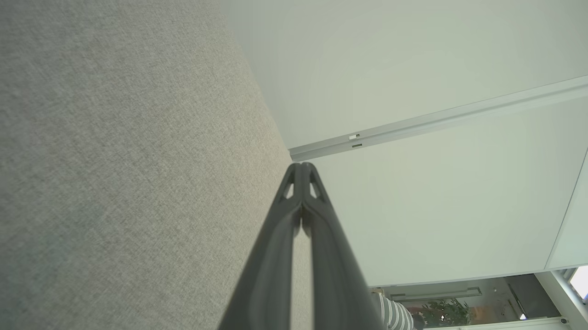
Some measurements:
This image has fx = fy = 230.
the spot at [398, 48] range from camera = 53.8 centimetres.
the spot at [267, 145] distance from viewpoint = 33.2 centimetres.
depth of the spot at [72, 285] = 10.0 centimetres.
the spot at [67, 252] depth (from camera) = 10.1 centimetres.
